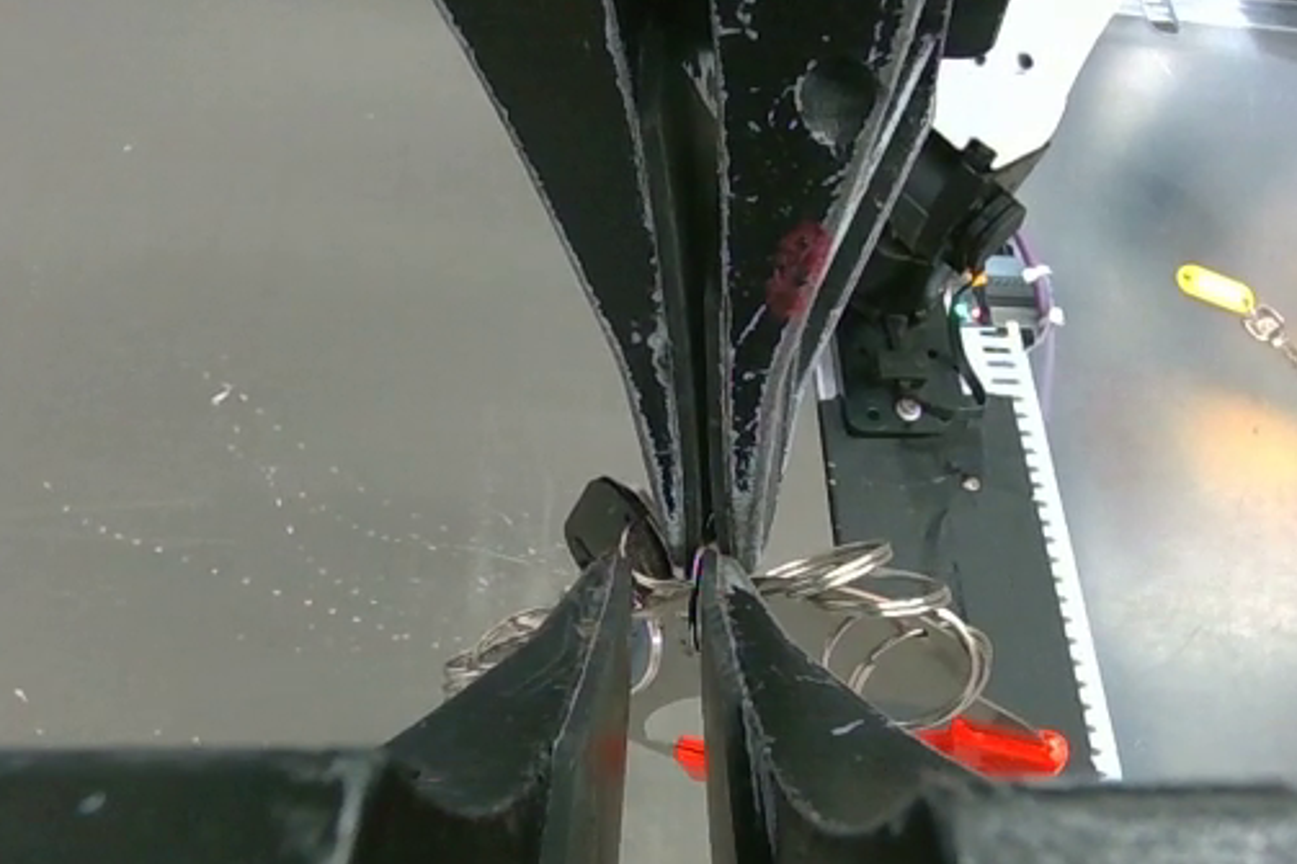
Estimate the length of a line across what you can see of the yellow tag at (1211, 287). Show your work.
Actual size ≈ 5.3 cm
Opposite edges: (1176, 274), (1255, 304)
Size in pixels = √((1255 - 1176)² + (304 - 274)²) = 85 px
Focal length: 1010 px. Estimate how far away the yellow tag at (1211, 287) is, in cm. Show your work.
Depth = focal length · actual size / size in pixels = 1010 · 5.3 / 85 = 63.0 cm
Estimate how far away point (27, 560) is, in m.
0.456
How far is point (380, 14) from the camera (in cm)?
63.4
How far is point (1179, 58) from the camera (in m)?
0.724
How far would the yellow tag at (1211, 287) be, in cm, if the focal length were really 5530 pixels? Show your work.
Depth = focal length · actual size / size in pixels = 5530 · 5.3 / 85 = 344.8 cm
